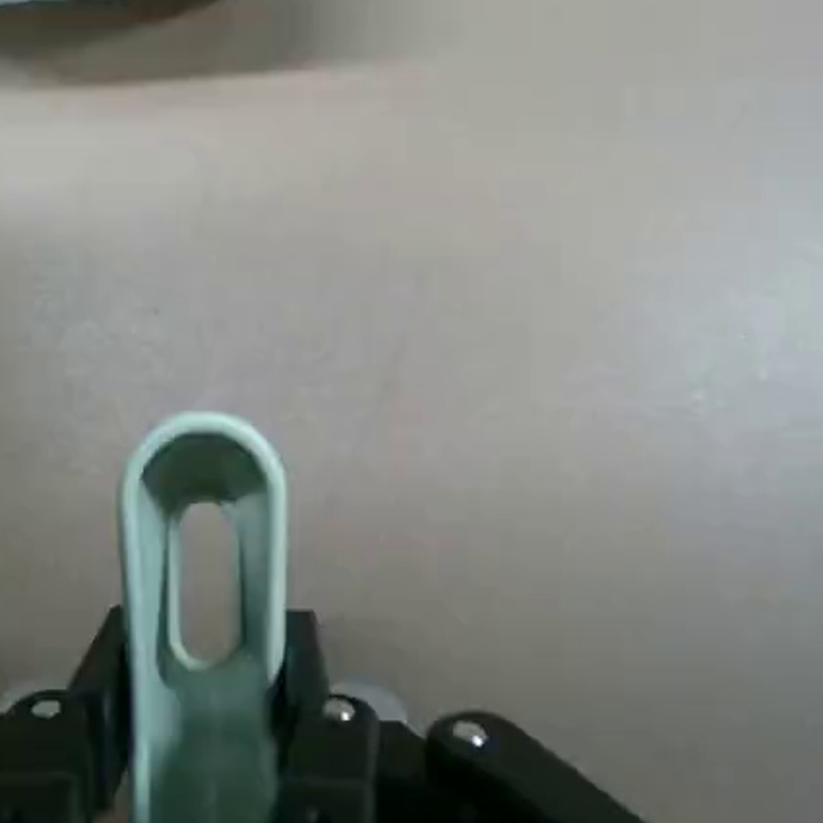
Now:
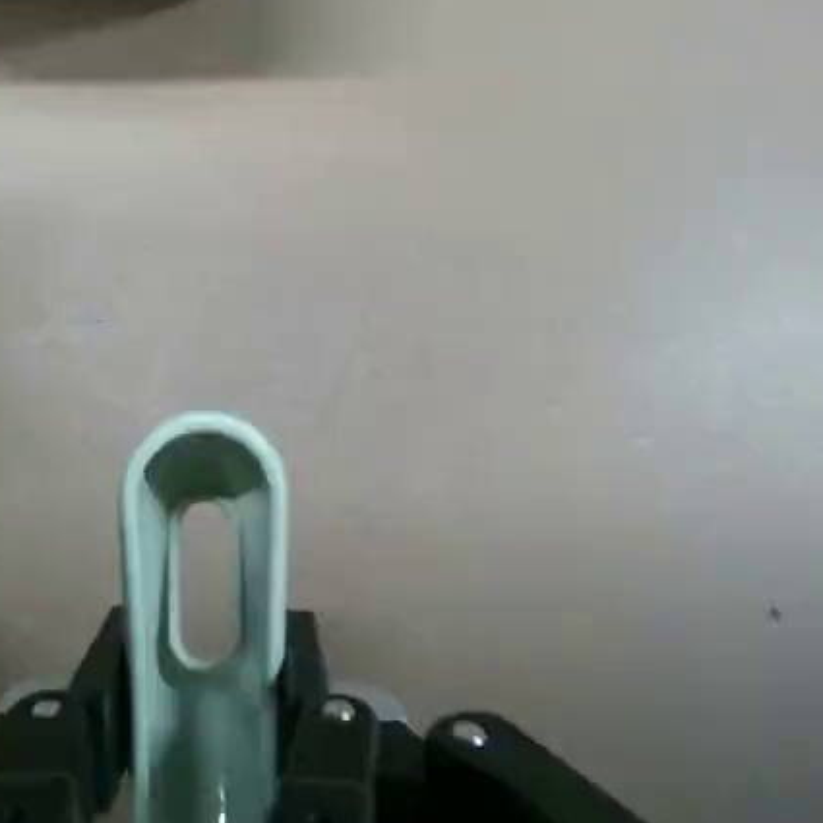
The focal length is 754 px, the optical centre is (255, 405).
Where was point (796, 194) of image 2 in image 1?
out of view
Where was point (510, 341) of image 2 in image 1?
[556, 315]
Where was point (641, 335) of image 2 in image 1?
[686, 303]
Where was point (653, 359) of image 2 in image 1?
[699, 325]
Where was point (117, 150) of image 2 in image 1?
[155, 148]
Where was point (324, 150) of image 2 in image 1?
[359, 138]
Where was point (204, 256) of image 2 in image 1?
[248, 247]
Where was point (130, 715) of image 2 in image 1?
on the gripper
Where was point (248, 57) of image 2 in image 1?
[278, 52]
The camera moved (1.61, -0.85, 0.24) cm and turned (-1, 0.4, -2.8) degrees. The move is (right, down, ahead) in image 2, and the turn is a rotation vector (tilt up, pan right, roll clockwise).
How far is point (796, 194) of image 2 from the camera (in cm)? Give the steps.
In image 1: out of view, so can't triangulate
Depth: about 27.1 cm
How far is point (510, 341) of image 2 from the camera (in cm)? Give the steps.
In image 1: (556, 315)
Lens distortion: small
With the camera's turn undone = (556, 315) rotated by (1, -0.4, 2.8) degrees = (555, 317)
Parallax in x = 555 - 510 = 45 px
Pixels from centre = 555 - 255 = 300 px
Depth = (focal length * move right - pixels from centre * move ahead) / parallax = (754 * 1.61 - 300 * 0.24) / 45 = (1213.94 - 72) / 45 = 1141.94 / 45 = 25.4 cm
